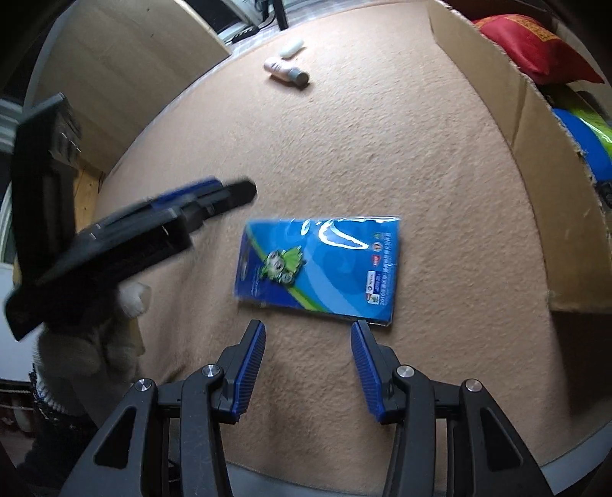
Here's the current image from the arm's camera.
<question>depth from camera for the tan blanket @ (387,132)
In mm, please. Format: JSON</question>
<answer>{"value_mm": 139}</answer>
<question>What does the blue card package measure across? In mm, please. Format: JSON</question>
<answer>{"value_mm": 57}</answer>
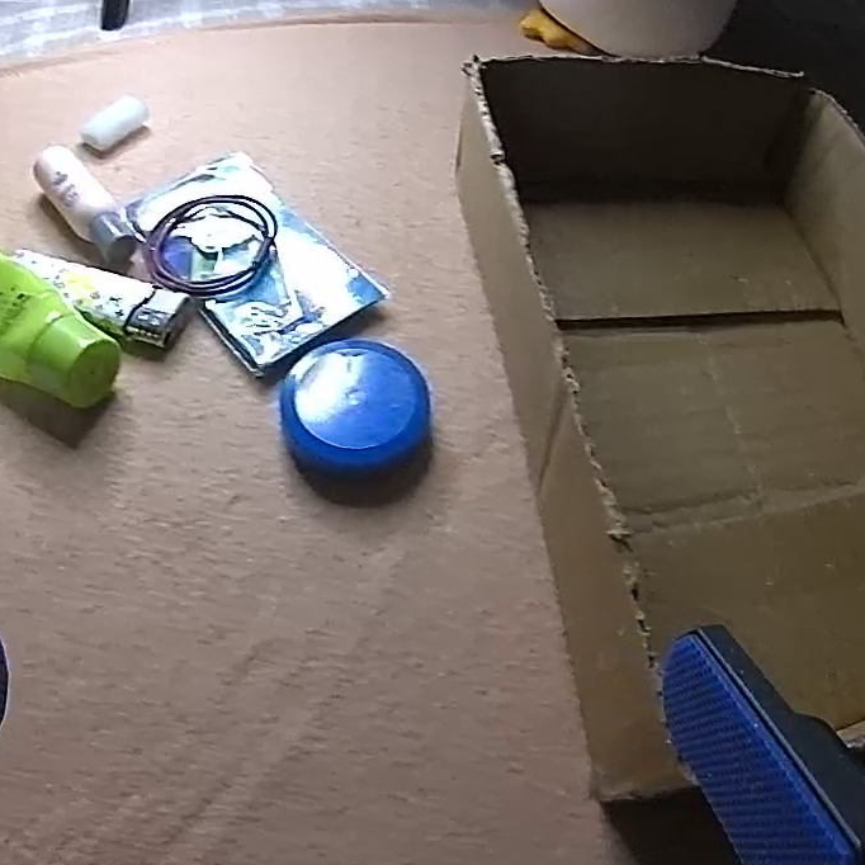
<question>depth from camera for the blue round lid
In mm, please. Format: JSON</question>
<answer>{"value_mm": 259}</answer>
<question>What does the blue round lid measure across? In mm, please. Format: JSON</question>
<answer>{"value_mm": 49}</answer>
